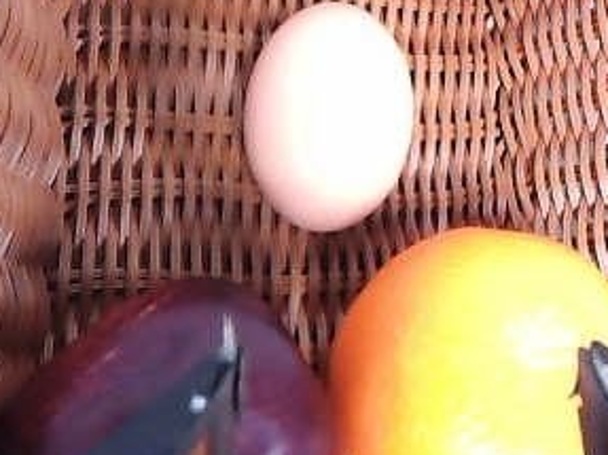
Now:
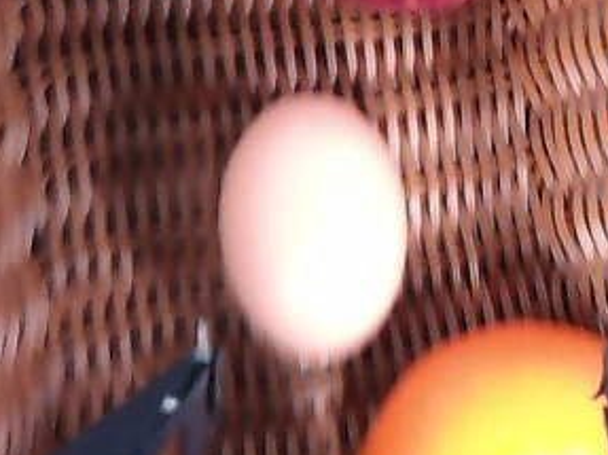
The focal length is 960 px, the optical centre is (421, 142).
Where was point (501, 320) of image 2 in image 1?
hidden
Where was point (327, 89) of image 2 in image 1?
hidden
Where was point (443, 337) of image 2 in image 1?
hidden
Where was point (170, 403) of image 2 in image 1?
on the gripper
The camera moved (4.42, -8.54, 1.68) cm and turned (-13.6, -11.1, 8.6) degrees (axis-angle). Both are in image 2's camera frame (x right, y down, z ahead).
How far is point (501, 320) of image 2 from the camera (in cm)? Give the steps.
Match in image 1: hidden, so can't triangulate
Depth ≈ 25.8 cm
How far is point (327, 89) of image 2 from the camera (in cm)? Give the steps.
Match in image 1: hidden, so can't triangulate
Depth ≈ 25.7 cm
